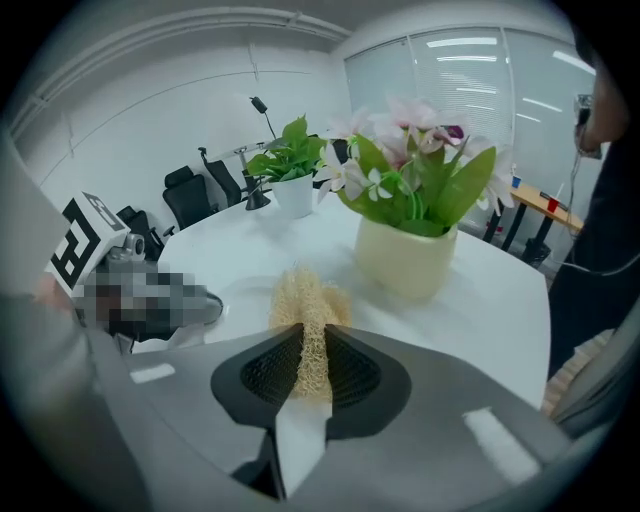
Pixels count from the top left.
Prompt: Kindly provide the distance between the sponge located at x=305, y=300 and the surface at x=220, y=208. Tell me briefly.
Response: Roughly 1960 mm.

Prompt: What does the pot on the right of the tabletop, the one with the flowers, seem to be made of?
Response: It looks like smooth, cream-coloured ceramic or plastic.

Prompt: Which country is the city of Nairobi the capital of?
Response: Nairobi is the capital of Kenya.

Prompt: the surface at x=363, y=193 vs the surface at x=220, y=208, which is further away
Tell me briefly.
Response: Looks like the surface at x=220, y=208.

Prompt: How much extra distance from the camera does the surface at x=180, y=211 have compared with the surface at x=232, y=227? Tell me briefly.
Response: Depth difference is 843 mm.

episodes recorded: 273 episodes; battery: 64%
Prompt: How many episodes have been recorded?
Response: 273 episodes

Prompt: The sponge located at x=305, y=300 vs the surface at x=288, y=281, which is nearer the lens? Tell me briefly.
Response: It's the sponge located at x=305, y=300.

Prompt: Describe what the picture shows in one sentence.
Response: A gripper with dark jaws holds a tan, fibrous object over a white table with two potted plants, in a room with black office chairs and glass panels.

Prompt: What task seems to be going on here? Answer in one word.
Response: Grasping

